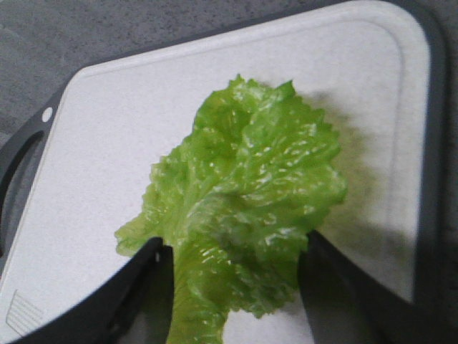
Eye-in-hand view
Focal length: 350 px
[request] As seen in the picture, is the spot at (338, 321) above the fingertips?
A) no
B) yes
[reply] A
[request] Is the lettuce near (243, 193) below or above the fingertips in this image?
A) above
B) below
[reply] A
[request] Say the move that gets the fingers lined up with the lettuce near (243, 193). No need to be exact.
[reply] 4 millimetres to the right; 9 millimetres up.
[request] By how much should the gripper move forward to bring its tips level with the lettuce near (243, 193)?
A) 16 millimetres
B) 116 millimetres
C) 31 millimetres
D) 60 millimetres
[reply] C
